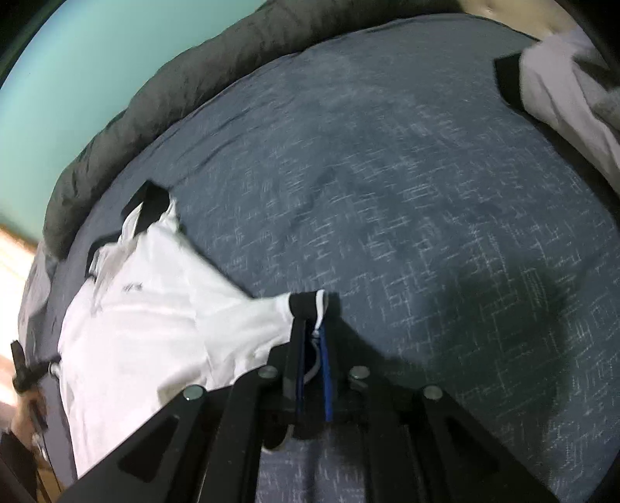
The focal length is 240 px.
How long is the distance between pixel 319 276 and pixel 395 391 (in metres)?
0.089

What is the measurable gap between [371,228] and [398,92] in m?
0.180

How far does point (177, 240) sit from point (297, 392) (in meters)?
0.193

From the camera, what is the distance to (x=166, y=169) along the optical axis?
36.3 cm

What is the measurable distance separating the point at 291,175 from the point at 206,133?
27.3 centimetres

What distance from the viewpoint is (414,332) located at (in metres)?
0.109

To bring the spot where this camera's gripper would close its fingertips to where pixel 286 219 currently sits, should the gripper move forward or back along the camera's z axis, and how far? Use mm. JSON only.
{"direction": "forward", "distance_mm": 50}

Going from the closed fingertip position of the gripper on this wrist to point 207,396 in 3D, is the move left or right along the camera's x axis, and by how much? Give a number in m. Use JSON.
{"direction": "left", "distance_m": 0.034}

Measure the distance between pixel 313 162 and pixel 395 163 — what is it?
0.236ft

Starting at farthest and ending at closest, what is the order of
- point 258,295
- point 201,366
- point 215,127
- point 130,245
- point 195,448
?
point 215,127
point 130,245
point 258,295
point 201,366
point 195,448

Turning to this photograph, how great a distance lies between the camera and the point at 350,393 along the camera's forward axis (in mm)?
70

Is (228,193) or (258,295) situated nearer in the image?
(258,295)

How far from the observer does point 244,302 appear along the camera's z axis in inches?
5.68

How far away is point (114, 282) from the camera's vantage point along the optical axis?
9.36 inches

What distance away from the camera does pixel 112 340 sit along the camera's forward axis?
7.14 inches

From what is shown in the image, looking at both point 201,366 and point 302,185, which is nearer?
point 201,366

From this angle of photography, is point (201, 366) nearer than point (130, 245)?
Yes

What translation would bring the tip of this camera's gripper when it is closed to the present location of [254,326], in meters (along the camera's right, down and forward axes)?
(-0.032, -0.001, 0.001)

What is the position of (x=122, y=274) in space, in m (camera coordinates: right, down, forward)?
(-0.235, 0.012, 0.233)

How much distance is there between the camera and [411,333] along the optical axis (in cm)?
11.0

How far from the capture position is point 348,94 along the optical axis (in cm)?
22.6

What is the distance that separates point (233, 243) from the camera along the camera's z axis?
19.3cm

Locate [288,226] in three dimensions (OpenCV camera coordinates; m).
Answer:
(-0.015, -0.028, 0.175)

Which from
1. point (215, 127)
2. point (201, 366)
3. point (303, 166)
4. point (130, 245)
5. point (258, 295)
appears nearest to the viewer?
point (201, 366)

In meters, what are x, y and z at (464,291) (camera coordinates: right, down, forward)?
(0.082, 0.014, 0.105)

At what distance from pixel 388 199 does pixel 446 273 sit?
63 millimetres

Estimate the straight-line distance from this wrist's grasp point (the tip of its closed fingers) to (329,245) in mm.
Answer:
56
